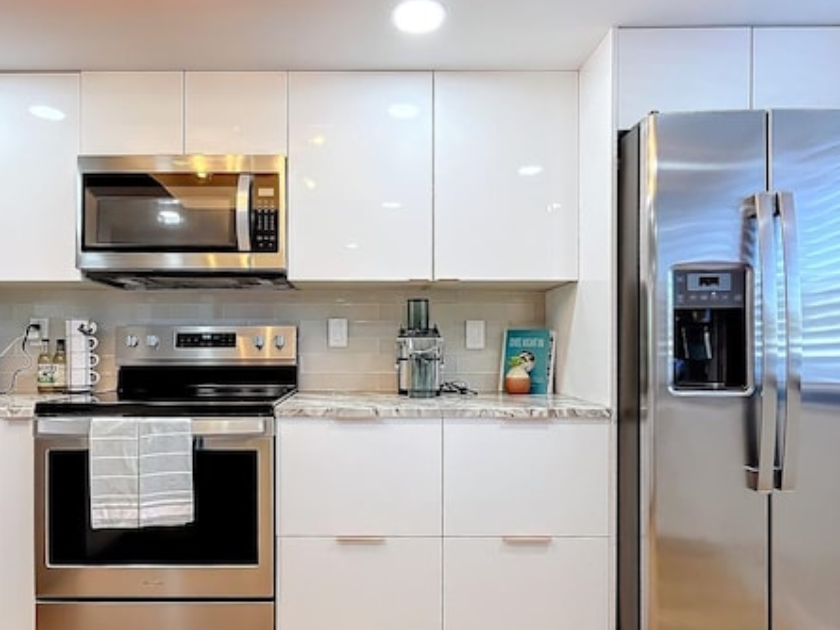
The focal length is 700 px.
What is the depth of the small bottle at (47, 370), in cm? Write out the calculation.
Edge pixels: (47, 340), (46, 392)
Real size ~ 20.2 cm
Apparent size = sqrt((47 - 46)**2 + (392 - 340)**2) = 52 px
Depth = focal length * real size / apparent size = 700 * 20.2 / 52 = 271.9 cm
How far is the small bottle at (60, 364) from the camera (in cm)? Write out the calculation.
Edge pixels: (59, 338), (59, 391)
Real size ~ 20.6 cm
Apparent size = 391 - 338 = 53 px
Depth = focal length * real size / apparent size = 700 * 20.6 / 53 = 272.1 cm
